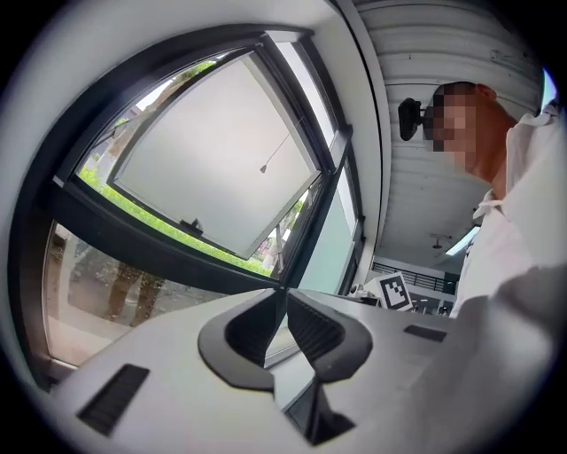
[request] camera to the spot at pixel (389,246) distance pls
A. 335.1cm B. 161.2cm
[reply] A. 335.1cm
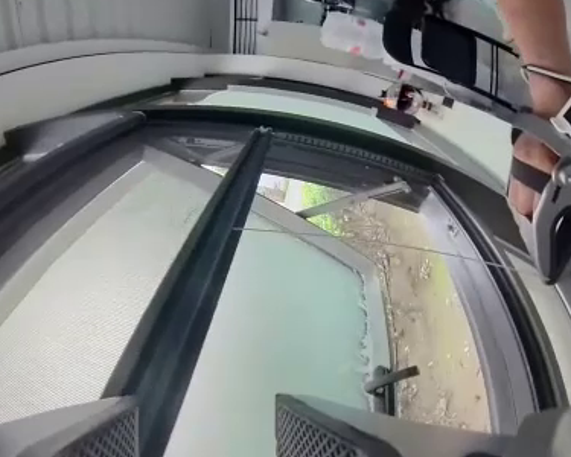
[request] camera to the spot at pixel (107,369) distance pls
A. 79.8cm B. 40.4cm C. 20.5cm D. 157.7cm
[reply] C. 20.5cm
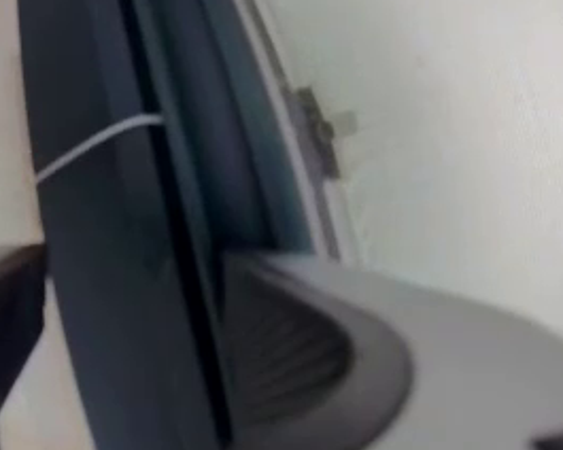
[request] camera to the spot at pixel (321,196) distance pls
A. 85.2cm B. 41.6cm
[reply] B. 41.6cm
